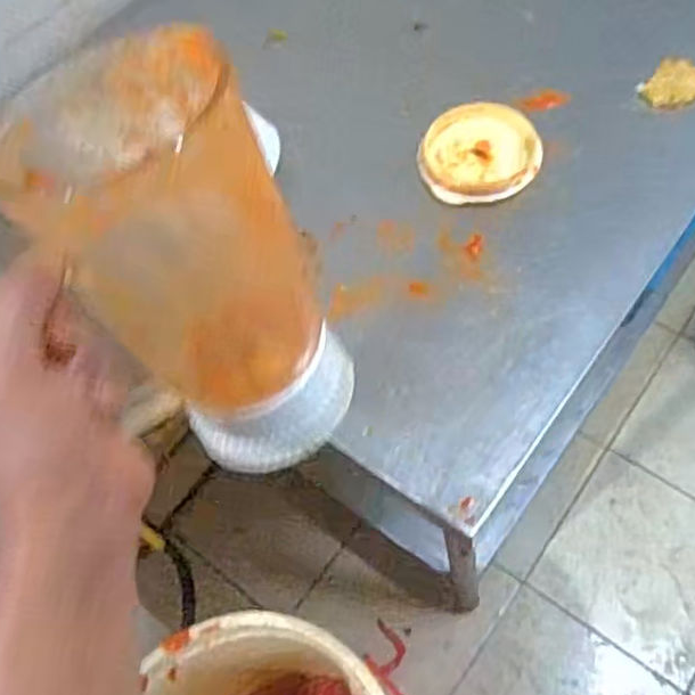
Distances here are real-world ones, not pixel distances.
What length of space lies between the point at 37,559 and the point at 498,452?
363mm

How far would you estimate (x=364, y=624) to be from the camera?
138.3cm

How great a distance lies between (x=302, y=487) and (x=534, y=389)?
2.960 ft

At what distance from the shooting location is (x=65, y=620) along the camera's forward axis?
0.315 metres

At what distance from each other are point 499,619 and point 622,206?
893 millimetres

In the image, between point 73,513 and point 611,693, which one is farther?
point 611,693

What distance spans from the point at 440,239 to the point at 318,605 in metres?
0.922

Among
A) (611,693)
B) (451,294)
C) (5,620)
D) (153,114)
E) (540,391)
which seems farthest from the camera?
(611,693)

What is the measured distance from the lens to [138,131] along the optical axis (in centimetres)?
40.0

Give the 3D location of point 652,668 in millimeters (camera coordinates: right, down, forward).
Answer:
(516, 539, 1261)

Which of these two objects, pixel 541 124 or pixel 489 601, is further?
pixel 489 601

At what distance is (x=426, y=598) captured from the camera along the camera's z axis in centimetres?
135.2

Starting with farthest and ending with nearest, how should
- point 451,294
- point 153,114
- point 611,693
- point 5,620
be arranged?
point 611,693 → point 451,294 → point 153,114 → point 5,620

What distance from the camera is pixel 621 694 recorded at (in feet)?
4.116

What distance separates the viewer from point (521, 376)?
610mm

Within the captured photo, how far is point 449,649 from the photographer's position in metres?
1.318

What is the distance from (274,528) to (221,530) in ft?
0.311

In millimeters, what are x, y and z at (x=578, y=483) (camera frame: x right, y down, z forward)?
(445, 259, 1430)

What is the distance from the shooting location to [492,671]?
4.260ft

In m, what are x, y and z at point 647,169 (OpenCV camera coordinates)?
(0.275, -0.163, 0.667)

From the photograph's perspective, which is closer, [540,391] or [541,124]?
[540,391]

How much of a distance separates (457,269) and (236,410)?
0.993 ft

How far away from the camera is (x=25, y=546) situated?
0.308 m
